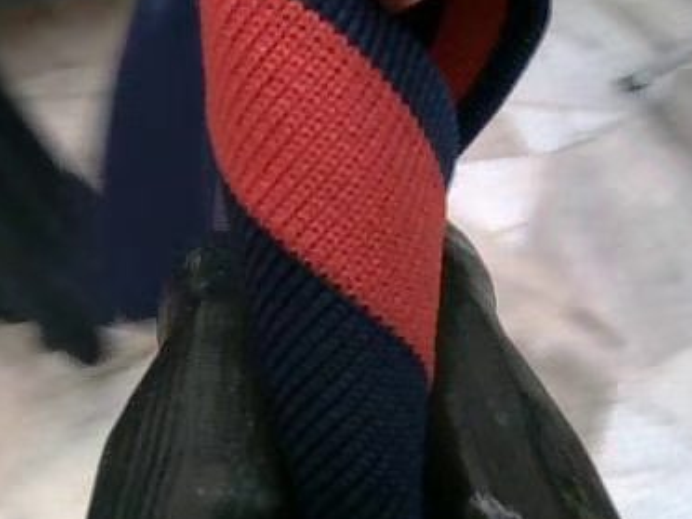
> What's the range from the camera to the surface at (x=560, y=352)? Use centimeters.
roughly 89.8 centimeters
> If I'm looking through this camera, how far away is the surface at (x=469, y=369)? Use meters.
roughly 0.064 meters
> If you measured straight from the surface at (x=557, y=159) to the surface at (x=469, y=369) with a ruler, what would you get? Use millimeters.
roughly 1039 millimeters
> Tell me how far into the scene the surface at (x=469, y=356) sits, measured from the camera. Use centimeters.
roughly 6.5 centimeters
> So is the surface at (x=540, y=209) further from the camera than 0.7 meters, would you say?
yes
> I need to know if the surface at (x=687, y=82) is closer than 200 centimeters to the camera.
yes
